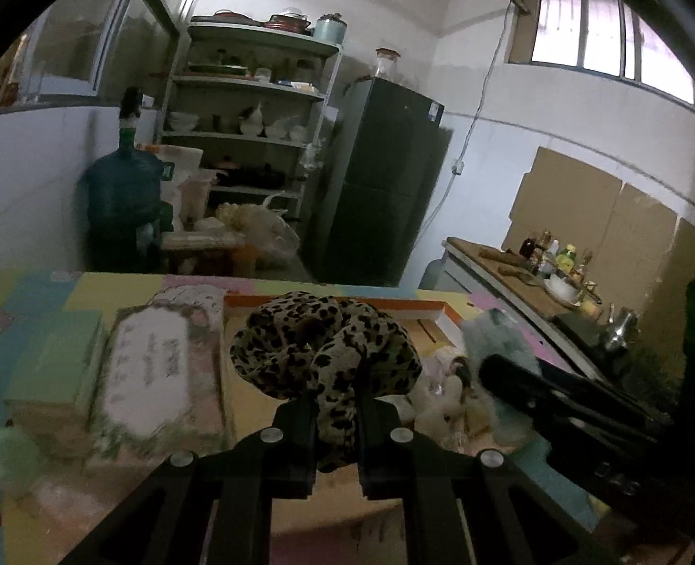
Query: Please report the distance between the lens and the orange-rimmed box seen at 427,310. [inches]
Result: The camera is 15.6 inches from the orange-rimmed box seen at 427,310.
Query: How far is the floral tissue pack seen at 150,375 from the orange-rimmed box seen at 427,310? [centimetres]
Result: My estimate is 34.4 centimetres.
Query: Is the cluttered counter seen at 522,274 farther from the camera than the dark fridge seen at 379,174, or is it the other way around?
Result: The dark fridge is farther.
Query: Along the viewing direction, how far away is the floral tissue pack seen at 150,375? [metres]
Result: The floral tissue pack seen at 150,375 sits about 0.141 metres away.
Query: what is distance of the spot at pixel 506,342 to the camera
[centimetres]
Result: It's roughly 15.3 centimetres from the lens.
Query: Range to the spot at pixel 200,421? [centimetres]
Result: Depth: 13.2 centimetres.
